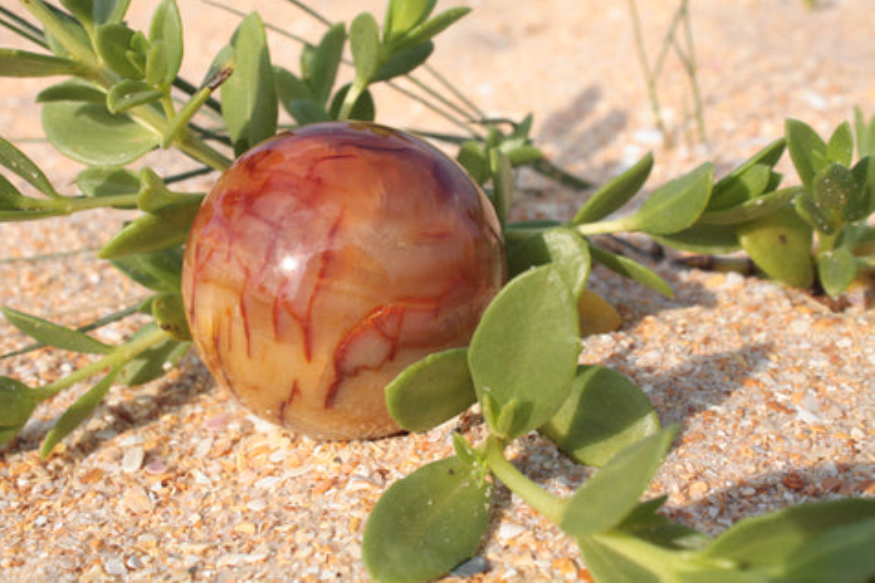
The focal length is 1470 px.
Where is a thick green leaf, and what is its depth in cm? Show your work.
Position in the image: (527, 349)
Edges: (510, 437), (543, 266)
Apparent size = sqrt((543 - 510)**2 + (437 - 266)**2) = 174 px
Real size ~ 3.1 cm
Depth = focal length * real size / apparent size = 1470 * 3.1 / 174 = 26.2 cm
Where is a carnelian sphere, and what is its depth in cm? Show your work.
Position in the image: (336, 274)
Edges: (215, 376), (457, 167)
Apparent size = sqrt((457 - 215)**2 + (376 - 167)**2) = 320 px
Real size ~ 6.0 cm
Depth = focal length * real size / apparent size = 1470 * 6.0 / 320 = 27.6 cm
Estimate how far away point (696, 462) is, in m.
0.28
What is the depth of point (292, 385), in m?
0.28
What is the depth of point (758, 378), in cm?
31.2
